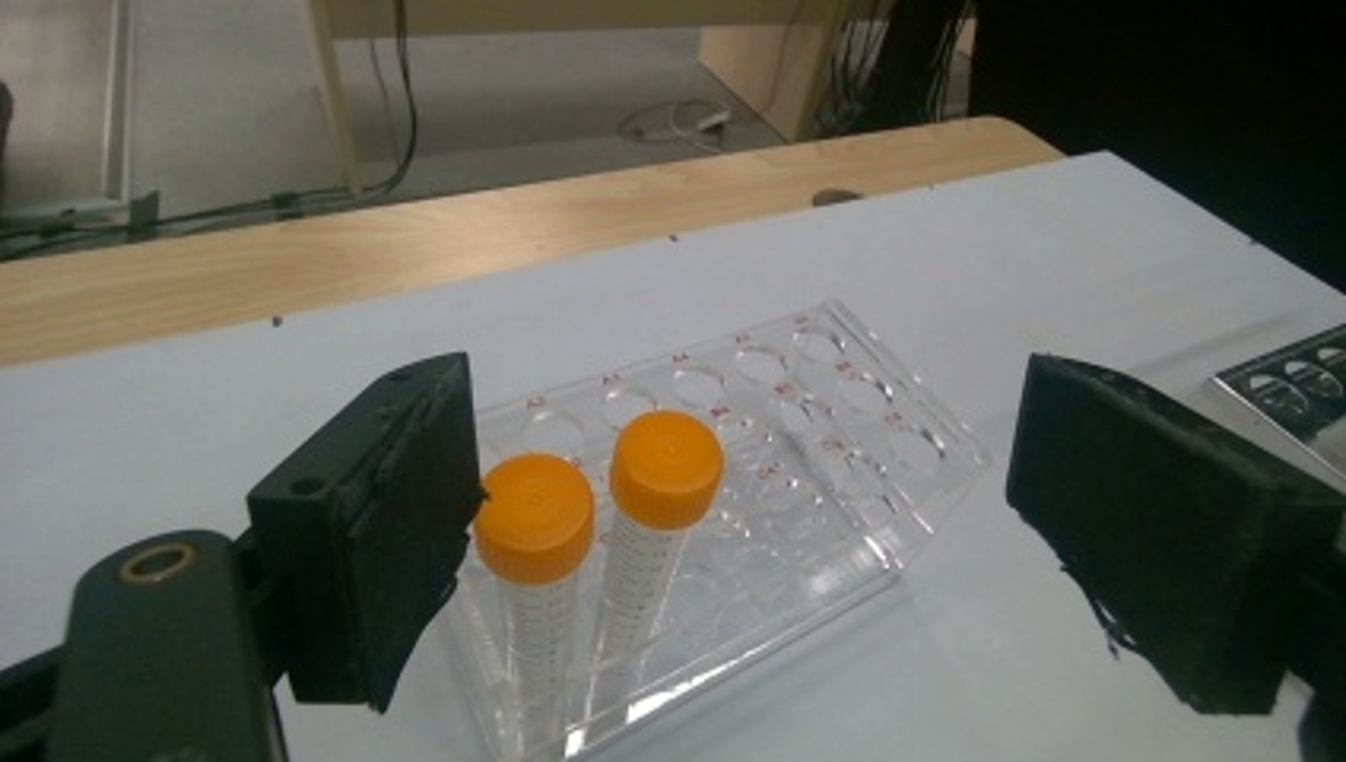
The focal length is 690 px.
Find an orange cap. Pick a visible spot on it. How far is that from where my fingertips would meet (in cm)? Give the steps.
Where the fingertips would meet: at (733, 393), depth ≈ 11.2 cm
Orange cap: at (534, 515), depth ≈ 11.7 cm
Ahead = object depth − fingertip depth = 11.7 − 11.2 = 0.5 cm
Right of the fingertips ≈ -3.3 cm
Down from the fingertips ≈ 2.1 cm
Straight-line distance = √(ahead² + right² + down²) = √(0.5² + (-3.3)² + 2.1²) = 3.9 cm
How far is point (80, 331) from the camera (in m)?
0.308
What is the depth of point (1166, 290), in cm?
41.9
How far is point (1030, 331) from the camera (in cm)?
37.2
